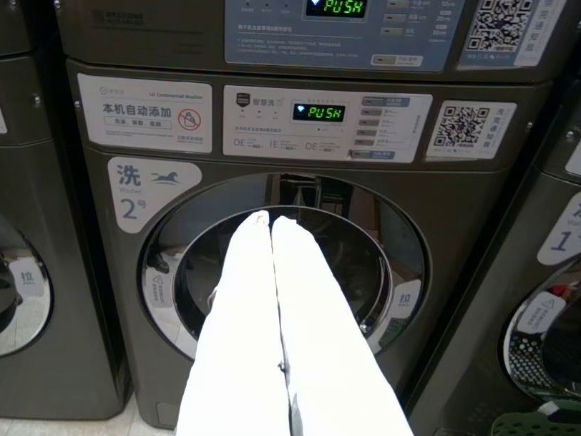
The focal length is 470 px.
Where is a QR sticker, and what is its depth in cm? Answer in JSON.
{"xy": [473, 122], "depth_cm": 65.3}
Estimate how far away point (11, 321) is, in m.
1.01
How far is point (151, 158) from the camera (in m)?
0.72
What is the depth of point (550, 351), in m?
0.92
